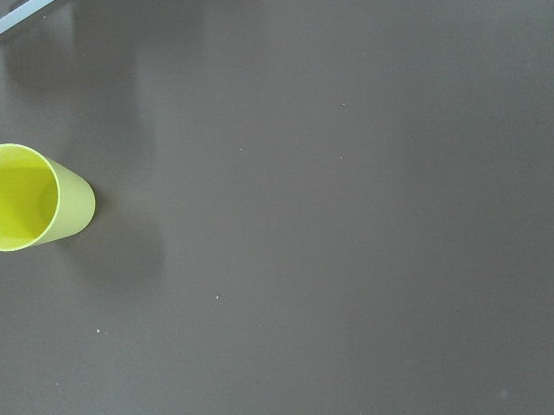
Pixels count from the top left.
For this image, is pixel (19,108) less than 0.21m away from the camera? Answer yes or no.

no

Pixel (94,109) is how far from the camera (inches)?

14.7in

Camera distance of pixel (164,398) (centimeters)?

35.9cm

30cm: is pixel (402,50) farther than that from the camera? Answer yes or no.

yes

